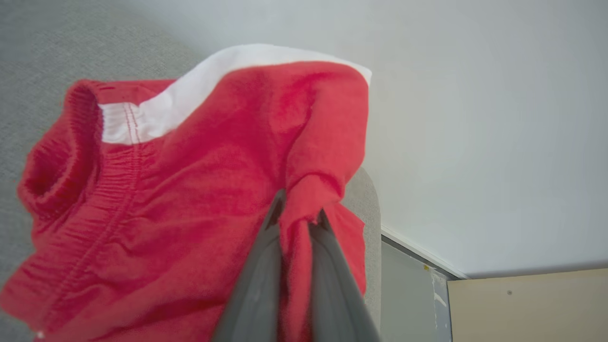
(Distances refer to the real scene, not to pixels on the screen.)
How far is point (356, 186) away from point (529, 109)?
27.9cm

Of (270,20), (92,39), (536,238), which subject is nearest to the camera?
(92,39)

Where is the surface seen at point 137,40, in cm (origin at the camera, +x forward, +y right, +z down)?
(20.9, -15.6, -13.9)

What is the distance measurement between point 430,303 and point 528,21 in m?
0.792

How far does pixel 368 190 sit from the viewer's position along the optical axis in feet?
1.124

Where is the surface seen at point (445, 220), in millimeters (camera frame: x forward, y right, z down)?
(575, 350, 78)

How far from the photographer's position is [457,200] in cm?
50.8

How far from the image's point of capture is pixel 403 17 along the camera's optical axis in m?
0.278

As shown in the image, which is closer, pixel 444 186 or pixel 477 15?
pixel 477 15

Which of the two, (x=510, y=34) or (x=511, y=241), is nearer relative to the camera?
(x=510, y=34)

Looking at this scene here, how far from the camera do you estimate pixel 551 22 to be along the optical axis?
244mm

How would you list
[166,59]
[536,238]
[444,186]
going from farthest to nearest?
[536,238] → [444,186] → [166,59]

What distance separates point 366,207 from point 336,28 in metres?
0.242

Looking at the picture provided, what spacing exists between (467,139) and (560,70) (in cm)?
14.0

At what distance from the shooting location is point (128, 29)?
8.18 inches

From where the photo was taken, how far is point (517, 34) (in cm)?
26.3

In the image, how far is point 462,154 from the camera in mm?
414

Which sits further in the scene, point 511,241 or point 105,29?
point 511,241

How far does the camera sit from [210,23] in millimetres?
327

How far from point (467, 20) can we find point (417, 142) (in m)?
0.189

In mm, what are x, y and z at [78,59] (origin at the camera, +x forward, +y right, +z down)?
(168, -175, -100)

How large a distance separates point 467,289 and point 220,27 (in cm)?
103.3

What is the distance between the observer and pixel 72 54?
0.167 m
